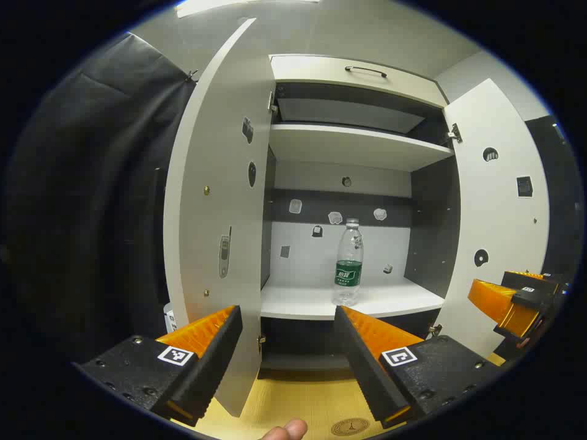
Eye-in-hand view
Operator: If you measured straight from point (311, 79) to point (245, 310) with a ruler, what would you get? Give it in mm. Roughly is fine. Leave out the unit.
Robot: 573
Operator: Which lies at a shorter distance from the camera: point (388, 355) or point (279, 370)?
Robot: point (388, 355)
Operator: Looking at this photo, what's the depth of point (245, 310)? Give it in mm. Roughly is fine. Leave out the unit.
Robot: 243
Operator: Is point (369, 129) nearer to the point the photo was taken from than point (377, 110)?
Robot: no
